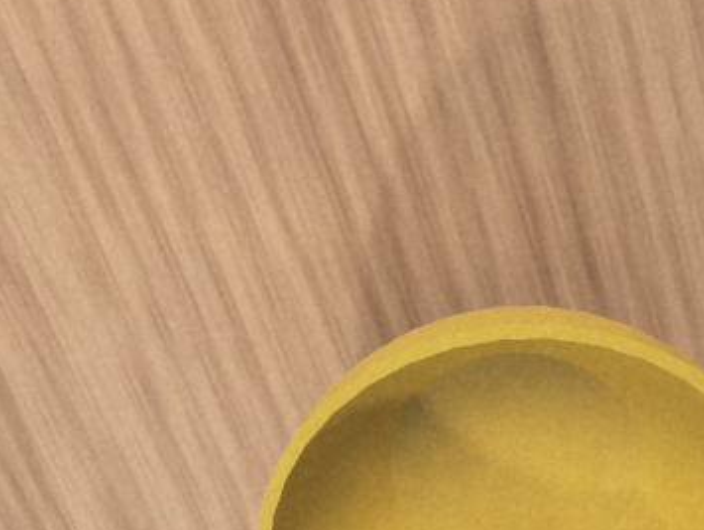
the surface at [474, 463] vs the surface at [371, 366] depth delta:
5.1 cm
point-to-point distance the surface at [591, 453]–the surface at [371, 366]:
7.4 cm
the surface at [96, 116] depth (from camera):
24.1 cm
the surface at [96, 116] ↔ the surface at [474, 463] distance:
11.6 cm
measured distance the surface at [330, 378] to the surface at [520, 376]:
4.4 cm
